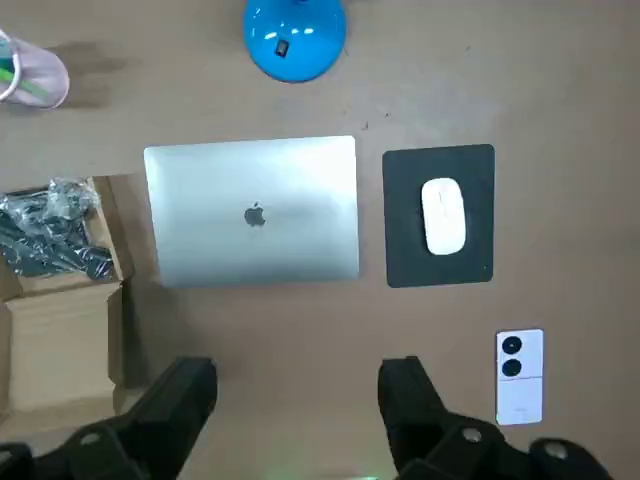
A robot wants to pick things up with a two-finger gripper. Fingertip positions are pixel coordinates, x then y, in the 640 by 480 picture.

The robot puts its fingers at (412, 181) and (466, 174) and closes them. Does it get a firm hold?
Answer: No

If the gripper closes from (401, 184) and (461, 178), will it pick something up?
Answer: No

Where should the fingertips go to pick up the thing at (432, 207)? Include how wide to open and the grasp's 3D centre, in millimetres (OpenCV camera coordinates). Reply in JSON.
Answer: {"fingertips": [[415, 220], [467, 212]], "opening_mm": 76, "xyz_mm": [175, -41, 572]}

